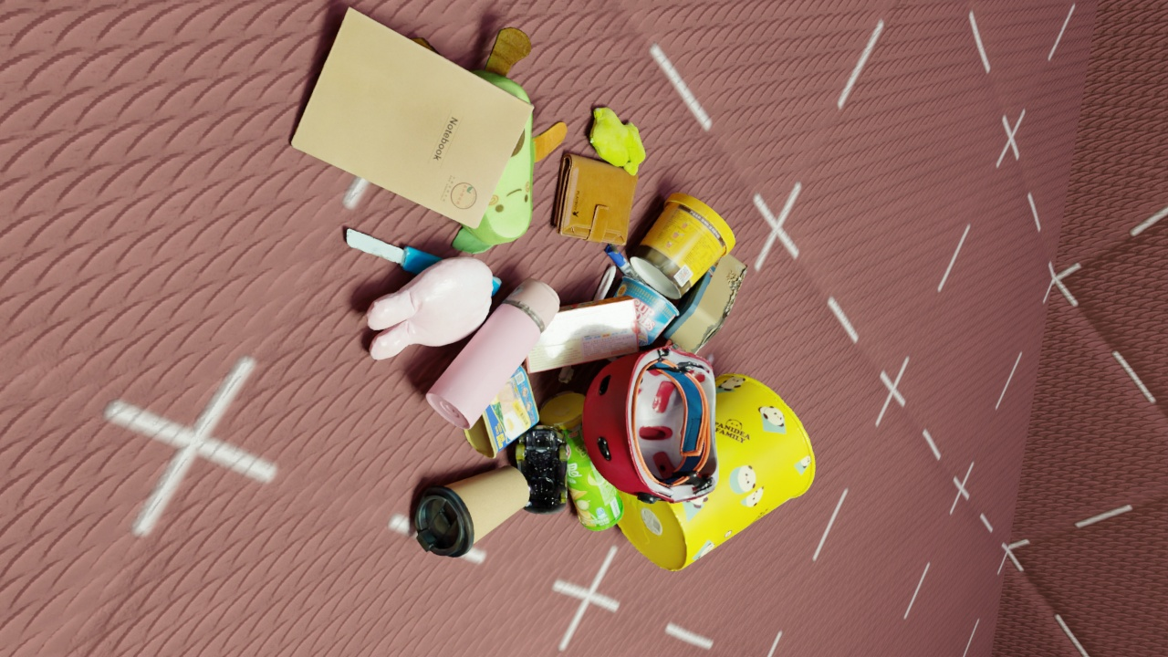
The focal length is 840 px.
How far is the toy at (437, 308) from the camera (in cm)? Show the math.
Edges: (366, 320), (491, 291)
Real size across the view: about 14.6 cm
Size in the image = sqrt((491 - 366)^2 + (320 - 291)^2) = 128 px
Distance from the camera = focal length * real size / size in the image = 840 * 14.6 / 128 = 95.8 cm
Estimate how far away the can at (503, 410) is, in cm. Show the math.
Edges: (528, 378), (471, 446)
Real size across the view: about 11.3 cm
Size in the image = sqrt((528 - 471)^2 + (446 - 378)^2) = 89 px
Distance from the camera = focal length * real size / size in the image = 840 * 11.3 / 89 = 106.7 cm
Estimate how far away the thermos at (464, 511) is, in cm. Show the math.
Edges: (414, 527), (529, 496)
Real size across the view: about 15.3 cm
Size in the image = sqrt((529 - 414)^2 + (527 - 496)^2) = 119 px
Distance from the camera = focal length * real size / size in the image = 840 * 15.3 / 119 = 108.0 cm
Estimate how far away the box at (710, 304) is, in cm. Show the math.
Edges: (736, 258), (680, 347)
Real size across the view: about 15.7 cm
Size in the image = sqrt((736 - 680)^2 + (347 - 258)^2) = 105 px
Distance from the camera = focal length * real size / size in the image = 840 * 15.7 / 105 = 125.6 cm
